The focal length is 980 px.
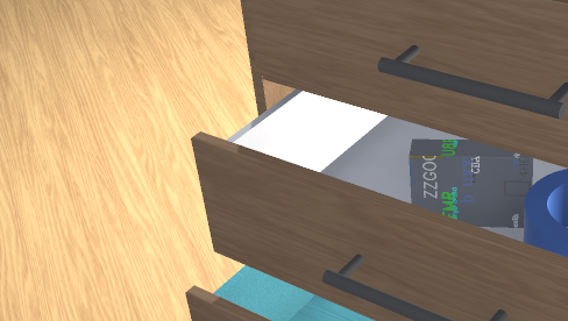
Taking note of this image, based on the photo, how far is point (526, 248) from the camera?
64.7 centimetres

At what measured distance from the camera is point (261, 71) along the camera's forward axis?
856 millimetres

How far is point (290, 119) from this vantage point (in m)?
0.901

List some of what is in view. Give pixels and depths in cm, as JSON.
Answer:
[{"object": "box", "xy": [470, 182], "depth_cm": 83.7}]

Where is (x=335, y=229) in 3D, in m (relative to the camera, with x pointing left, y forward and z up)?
(-0.040, 0.754, -0.053)

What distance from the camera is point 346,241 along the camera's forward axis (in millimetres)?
753

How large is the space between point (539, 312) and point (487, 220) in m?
0.203

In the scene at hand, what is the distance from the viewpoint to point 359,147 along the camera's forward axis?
99.3 cm

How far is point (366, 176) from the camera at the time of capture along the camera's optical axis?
0.949m

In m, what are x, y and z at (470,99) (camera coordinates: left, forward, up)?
(-0.138, 0.723, 0.045)

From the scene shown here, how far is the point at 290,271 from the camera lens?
2.694ft

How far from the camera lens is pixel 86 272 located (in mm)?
2923
